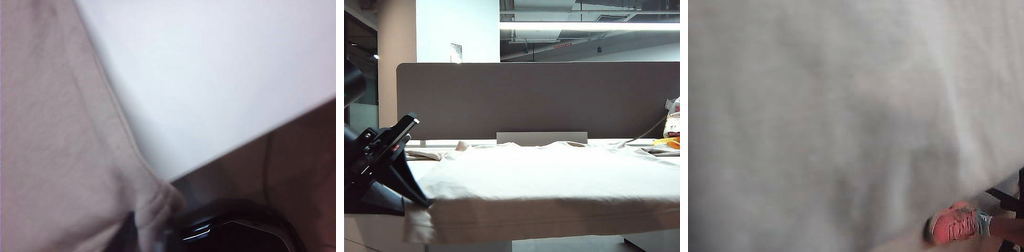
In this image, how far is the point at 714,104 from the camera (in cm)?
6.8

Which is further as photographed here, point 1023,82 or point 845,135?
point 1023,82

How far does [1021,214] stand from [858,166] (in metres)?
1.879

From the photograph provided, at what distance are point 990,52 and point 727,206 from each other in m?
0.119

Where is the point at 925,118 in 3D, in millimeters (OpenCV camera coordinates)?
(17, -2, 106)

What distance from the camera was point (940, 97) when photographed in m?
0.111

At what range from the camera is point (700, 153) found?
0.068m

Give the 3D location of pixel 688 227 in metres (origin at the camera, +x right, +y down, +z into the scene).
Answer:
(-0.028, 0.017, 0.070)

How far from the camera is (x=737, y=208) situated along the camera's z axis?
0.072 metres

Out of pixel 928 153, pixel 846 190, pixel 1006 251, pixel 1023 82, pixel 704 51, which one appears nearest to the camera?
pixel 704 51

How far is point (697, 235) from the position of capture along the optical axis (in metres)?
0.070

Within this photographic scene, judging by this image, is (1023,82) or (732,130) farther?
(1023,82)

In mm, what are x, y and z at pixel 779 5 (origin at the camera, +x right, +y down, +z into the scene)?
(-15, -24, 80)

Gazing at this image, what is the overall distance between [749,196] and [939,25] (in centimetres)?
8.0

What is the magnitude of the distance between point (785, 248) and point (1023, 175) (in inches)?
79.47

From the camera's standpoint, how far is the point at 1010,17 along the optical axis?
0.168 meters

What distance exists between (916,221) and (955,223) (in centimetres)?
154.4

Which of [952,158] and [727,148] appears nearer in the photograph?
[727,148]

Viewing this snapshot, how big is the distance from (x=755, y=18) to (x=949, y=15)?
75mm

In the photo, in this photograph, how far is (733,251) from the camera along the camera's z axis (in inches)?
2.85

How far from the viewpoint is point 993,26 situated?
157mm

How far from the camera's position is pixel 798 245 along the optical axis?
81 millimetres

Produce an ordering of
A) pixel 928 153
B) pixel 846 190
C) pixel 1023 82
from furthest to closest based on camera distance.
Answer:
pixel 1023 82 > pixel 928 153 > pixel 846 190
